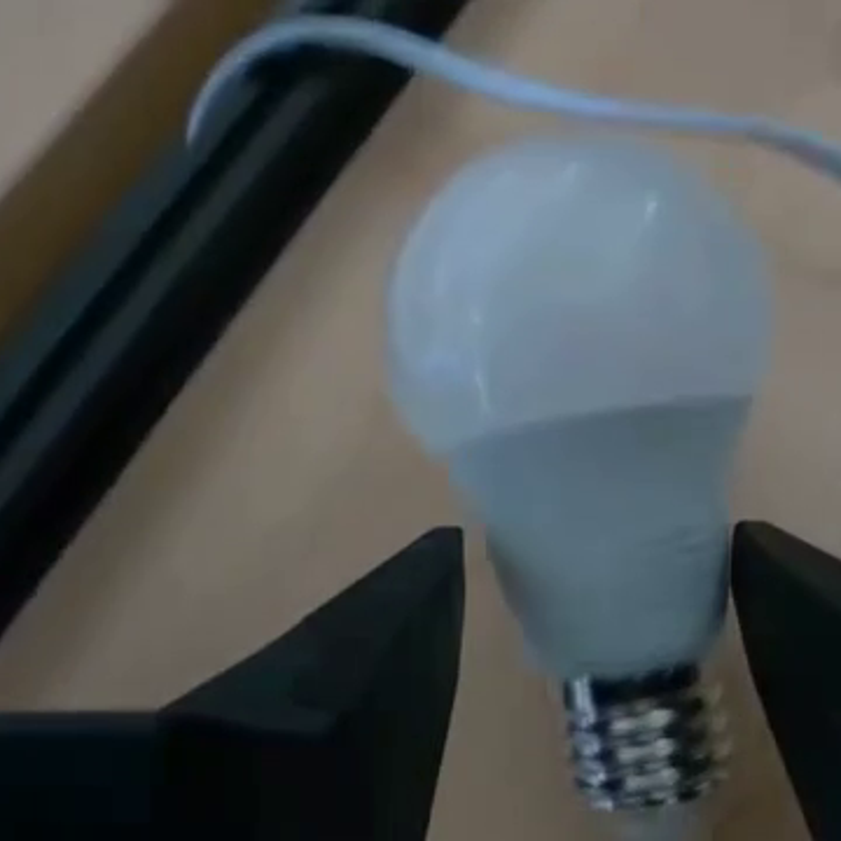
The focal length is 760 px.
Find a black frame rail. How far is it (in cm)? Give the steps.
Pixel: (54, 468)
Opposite edges: (22, 333), (146, 436)
Size in the image = sqrt((146 - 22)^2 + (436 - 333)^2) = 161 px
Physical size: about 3.0 cm
Depth = focal length * physical size / size in the image = 760 * 3.0 / 161 = 14.2 cm
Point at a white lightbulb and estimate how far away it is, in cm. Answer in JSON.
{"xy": [580, 445], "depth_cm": 8.9}
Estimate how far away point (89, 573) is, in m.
0.14
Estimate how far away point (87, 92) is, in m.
0.18
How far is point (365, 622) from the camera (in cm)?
7.4
